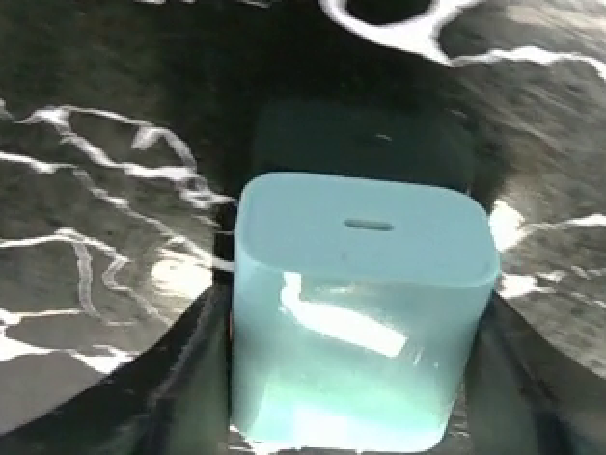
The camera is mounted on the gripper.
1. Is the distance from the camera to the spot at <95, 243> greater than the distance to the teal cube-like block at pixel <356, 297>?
Yes.
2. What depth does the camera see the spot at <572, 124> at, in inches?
5.0
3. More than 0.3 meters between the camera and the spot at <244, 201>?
No.
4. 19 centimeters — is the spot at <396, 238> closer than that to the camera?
Yes.
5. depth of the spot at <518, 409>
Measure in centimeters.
9.7
